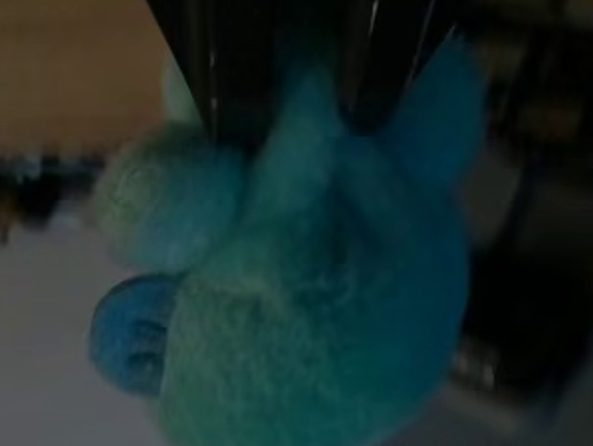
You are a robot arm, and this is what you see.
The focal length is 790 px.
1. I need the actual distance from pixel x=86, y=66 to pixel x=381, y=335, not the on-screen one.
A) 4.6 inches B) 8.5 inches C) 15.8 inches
C
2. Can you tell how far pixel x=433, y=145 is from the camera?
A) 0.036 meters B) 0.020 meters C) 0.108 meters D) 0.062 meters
C
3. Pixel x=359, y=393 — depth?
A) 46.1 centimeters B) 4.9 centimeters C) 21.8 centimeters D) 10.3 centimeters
D
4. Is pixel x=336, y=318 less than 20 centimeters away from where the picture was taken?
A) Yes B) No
A
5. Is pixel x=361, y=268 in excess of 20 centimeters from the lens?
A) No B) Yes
A
